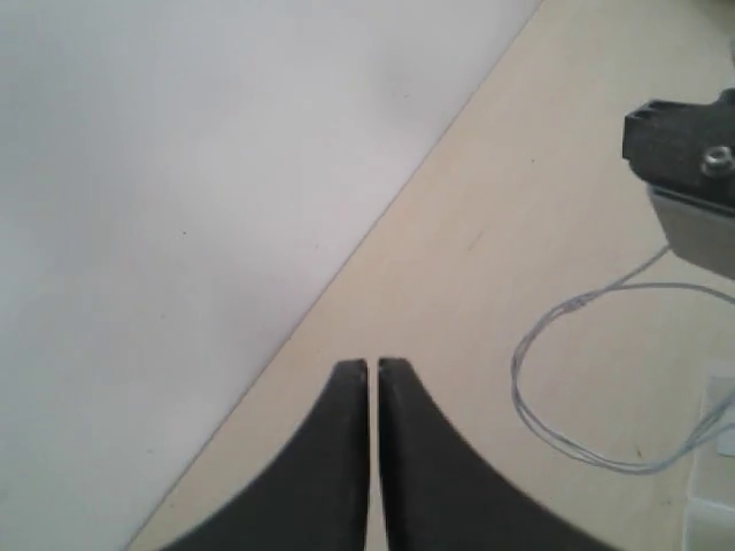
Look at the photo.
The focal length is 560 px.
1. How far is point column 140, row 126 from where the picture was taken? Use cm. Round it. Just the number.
45
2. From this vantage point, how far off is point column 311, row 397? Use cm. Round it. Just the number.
52
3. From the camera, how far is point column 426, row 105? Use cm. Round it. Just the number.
70
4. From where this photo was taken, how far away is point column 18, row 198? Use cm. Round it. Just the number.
40
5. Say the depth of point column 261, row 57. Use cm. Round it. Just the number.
52
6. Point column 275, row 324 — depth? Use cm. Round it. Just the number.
59
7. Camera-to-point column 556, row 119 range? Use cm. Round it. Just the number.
64
